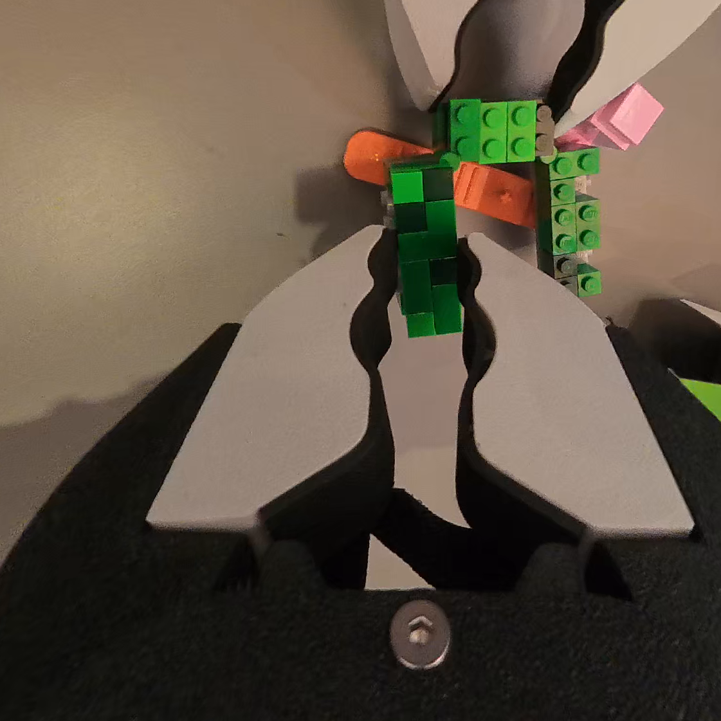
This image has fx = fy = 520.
point (8, 158) vs point (416, 208), which is further away
Answer:
Point (8, 158).
Compared to point (352, 435), how much farther from the lens is point (193, 113)? Roughly is fine.
Answer:
~7 centimetres.
Point (217, 35) and point (560, 461): which one is nearer to the camera?
Answer:
Point (560, 461).
Calculate the distance from point (560, 461) to point (193, 113). Roughly is fine.
Answer:
~14 centimetres.
Tell me the distance between the camera and point (73, 70). Roughly is fine.
Answer:
~14 centimetres.
Give me the direct distance from point (352, 435) to point (8, 158). Roughly is fine.
Answer:
~14 centimetres.
